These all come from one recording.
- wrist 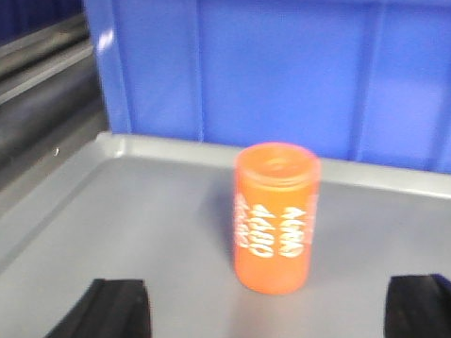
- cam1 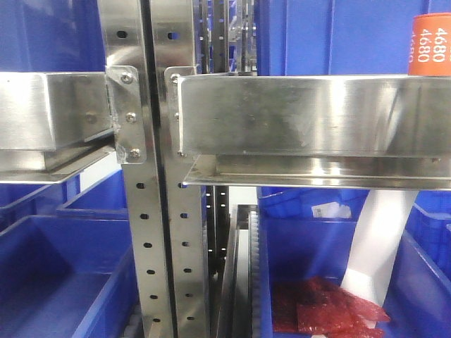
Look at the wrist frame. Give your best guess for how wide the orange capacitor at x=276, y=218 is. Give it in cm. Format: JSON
{"estimate_cm": 4.6}
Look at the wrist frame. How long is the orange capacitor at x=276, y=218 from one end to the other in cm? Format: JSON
{"estimate_cm": 8.9}
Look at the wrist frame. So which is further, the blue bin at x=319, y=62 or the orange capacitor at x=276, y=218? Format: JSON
{"estimate": "blue bin"}
